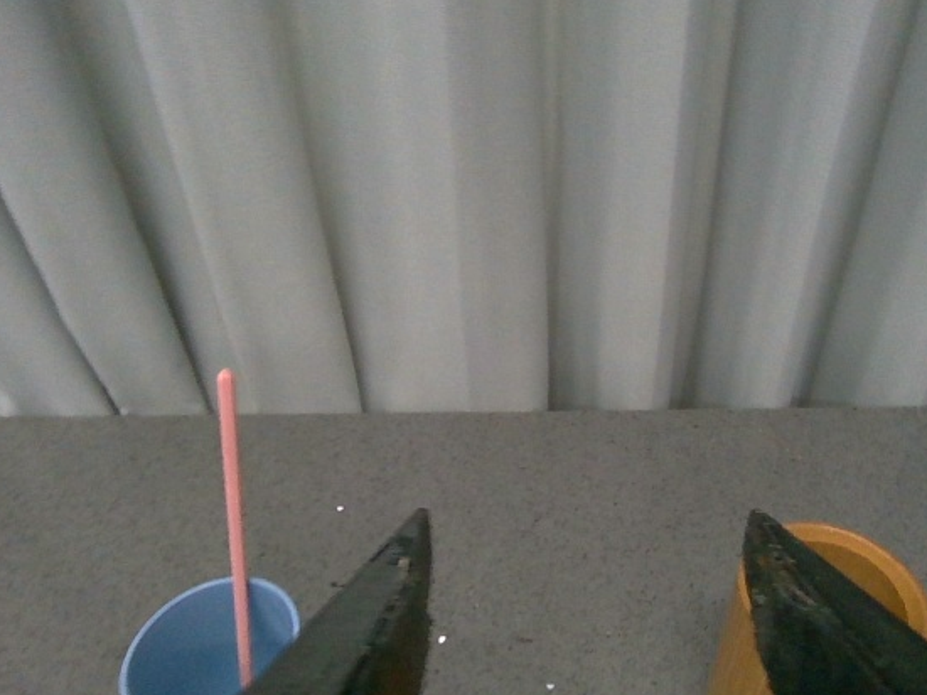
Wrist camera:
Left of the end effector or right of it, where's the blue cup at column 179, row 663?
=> Left.
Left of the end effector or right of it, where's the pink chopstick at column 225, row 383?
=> Left.
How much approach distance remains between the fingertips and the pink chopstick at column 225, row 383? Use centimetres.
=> 17.3 cm.
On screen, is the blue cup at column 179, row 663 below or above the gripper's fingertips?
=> Below.
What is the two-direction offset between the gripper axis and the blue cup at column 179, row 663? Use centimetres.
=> Left: 17.8 cm and down: 22.1 cm.
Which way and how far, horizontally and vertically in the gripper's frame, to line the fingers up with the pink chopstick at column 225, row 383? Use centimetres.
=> Left: 13.6 cm and down: 7.9 cm.
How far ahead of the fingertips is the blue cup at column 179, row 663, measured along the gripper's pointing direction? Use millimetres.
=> 139 mm.
